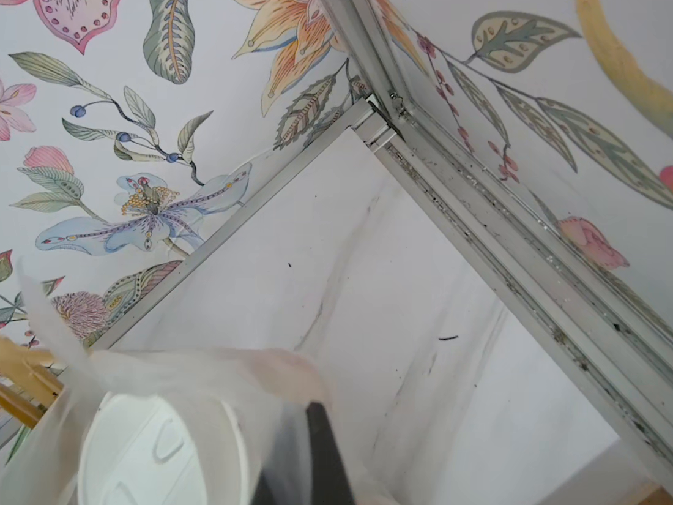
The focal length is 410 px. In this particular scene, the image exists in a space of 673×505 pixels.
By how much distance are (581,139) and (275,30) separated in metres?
0.273

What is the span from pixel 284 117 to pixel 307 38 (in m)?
0.089

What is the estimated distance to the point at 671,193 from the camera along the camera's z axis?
19.7 centimetres

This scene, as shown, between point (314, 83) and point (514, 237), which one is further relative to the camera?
point (314, 83)

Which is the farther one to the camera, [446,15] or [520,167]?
[520,167]

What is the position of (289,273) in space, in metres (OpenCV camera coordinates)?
(-0.050, 0.017, 0.422)

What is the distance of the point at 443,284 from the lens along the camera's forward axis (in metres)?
0.355

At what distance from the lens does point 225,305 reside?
0.443m

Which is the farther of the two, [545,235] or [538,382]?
[545,235]

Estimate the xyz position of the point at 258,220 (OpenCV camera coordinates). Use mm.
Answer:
(-90, -37, 458)

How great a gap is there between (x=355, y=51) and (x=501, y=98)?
182mm

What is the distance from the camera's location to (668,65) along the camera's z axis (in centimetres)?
14.5

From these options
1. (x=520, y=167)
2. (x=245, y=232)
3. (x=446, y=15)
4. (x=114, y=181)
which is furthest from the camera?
(x=245, y=232)

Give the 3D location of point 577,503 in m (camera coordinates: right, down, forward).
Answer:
(0.143, 0.138, 0.284)

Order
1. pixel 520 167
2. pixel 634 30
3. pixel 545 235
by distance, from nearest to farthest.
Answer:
pixel 634 30
pixel 520 167
pixel 545 235

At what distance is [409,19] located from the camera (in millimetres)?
306

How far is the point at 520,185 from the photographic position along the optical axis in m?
0.362

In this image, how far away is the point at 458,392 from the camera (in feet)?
1.078

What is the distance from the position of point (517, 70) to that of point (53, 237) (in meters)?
0.450

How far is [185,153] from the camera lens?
0.423m

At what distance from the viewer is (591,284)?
351 mm

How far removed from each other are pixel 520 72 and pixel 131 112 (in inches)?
12.72

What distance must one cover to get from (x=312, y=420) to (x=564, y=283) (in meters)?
0.328
